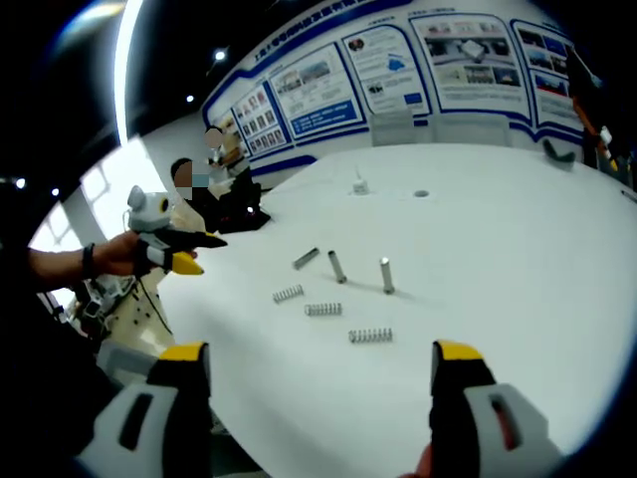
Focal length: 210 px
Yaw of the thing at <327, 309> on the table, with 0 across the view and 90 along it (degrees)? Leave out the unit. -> 10
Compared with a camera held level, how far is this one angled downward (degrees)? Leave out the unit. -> 31
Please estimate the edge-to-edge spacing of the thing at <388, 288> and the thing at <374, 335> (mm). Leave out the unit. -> 60
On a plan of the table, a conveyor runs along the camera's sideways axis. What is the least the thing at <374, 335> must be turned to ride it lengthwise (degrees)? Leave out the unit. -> 11
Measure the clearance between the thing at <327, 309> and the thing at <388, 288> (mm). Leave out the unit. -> 62
